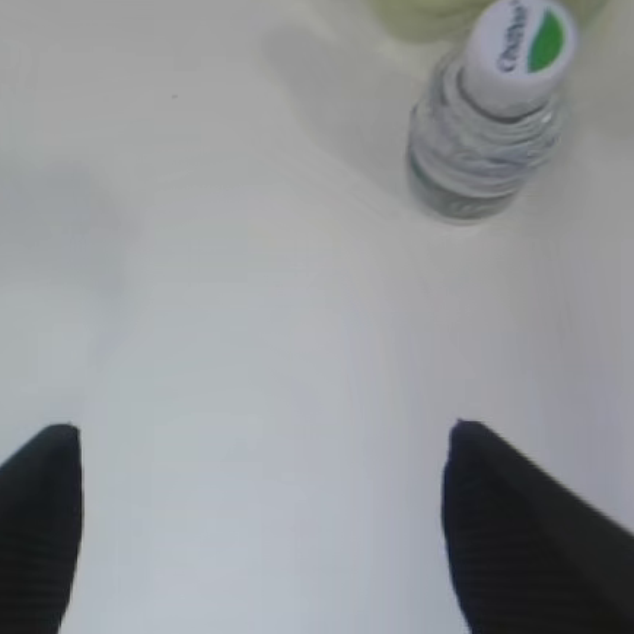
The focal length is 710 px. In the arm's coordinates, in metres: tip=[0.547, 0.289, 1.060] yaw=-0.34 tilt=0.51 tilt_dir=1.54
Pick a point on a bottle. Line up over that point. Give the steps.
Bottle: at (488, 118)
Where the gripper would land: (340, 402)
Error right in the image ≈ 0.060 m
Error up in the image ≈ 0.107 m
Image right, in the arm's axes = (cos(yaw), sin(yaw)) = (cos(-0.34), sin(-0.34)) = (0.943, -0.333)
Image up, in the arm's axes = (-sin(yaw), cos(yaw)) = (0.333, 0.943)
Move = error right × image right + error up × image up = 0.060 × (0.943, -0.333) + 0.107 × (0.333, 0.943) = (0.092, 0.081) m
Goal = tip + move = (0.547, 0.289) + (0.092, 0.081) = (0.639, 0.370) m
Length of the move = √(0.092² + 0.081²) = 0.123 m
Lined up to begin with (within 0.02 m)? 0.123 ≥ 0.02, so no
